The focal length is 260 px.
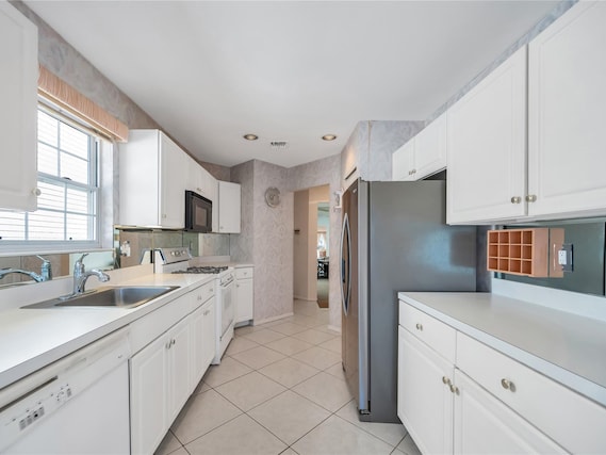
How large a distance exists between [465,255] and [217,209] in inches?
118

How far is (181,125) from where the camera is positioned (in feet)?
8.77

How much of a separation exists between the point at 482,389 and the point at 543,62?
1271 mm

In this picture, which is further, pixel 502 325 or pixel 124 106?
pixel 124 106

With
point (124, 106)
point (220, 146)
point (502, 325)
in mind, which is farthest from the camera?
point (220, 146)

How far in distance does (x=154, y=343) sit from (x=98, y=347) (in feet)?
1.49

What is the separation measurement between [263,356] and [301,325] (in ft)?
3.68

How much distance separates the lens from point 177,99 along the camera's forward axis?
2.17m

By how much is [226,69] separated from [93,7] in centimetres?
75

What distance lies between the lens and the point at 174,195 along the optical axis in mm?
2300

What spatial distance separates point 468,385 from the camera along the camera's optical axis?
1.09 m

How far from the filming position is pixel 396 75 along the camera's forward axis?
1.95 m

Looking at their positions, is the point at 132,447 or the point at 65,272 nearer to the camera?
the point at 132,447

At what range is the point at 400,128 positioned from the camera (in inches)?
107

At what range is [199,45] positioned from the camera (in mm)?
1568

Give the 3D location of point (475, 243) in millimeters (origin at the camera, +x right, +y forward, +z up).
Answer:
(1117, 1779, -104)

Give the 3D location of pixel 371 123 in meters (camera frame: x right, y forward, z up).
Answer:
(0.68, 2.69, 1.05)

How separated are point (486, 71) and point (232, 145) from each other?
2591 millimetres

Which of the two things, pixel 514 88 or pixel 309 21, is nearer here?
pixel 514 88

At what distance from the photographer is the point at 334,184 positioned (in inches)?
146

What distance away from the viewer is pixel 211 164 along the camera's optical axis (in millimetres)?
4042

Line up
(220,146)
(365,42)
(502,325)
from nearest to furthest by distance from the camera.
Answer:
(502,325), (365,42), (220,146)

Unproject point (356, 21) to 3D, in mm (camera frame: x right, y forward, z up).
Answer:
(284, 1448, 1116)
